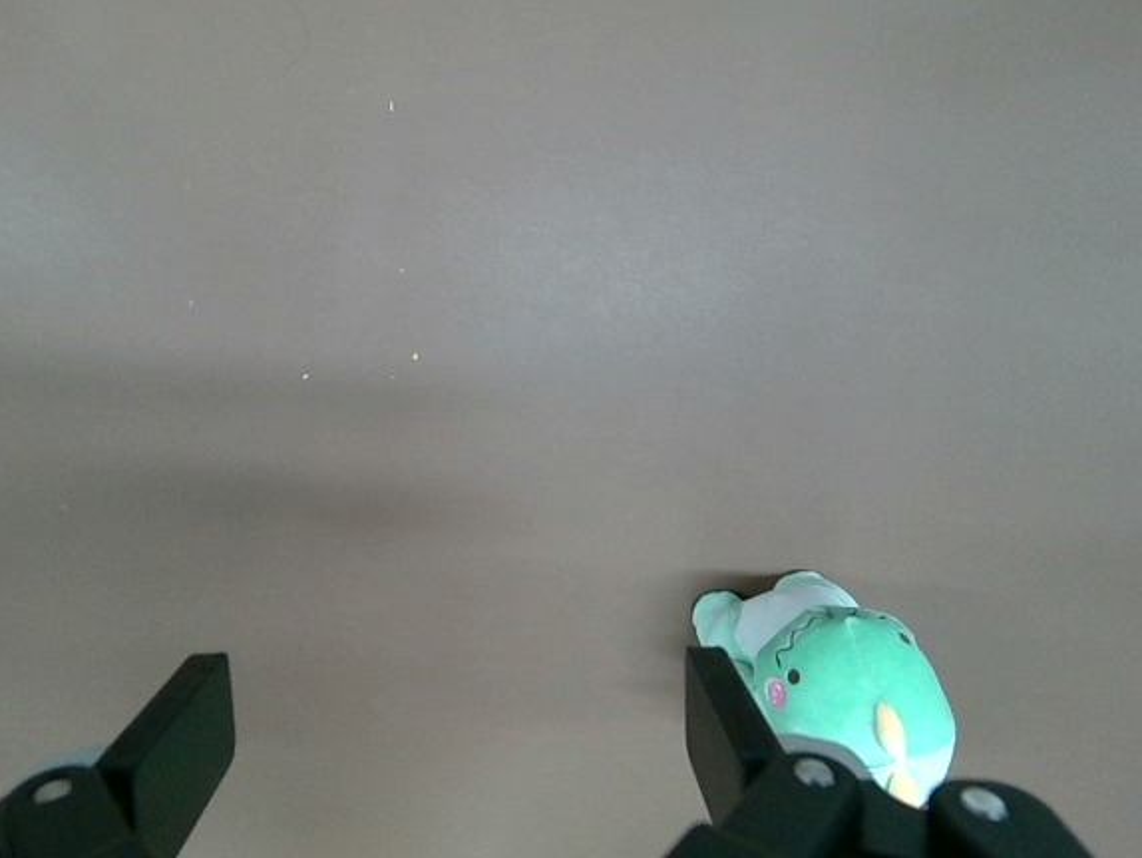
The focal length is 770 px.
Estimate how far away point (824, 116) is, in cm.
55.1
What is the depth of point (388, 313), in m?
0.56
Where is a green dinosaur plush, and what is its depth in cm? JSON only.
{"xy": [844, 681], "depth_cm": 41.1}
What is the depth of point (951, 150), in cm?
55.5
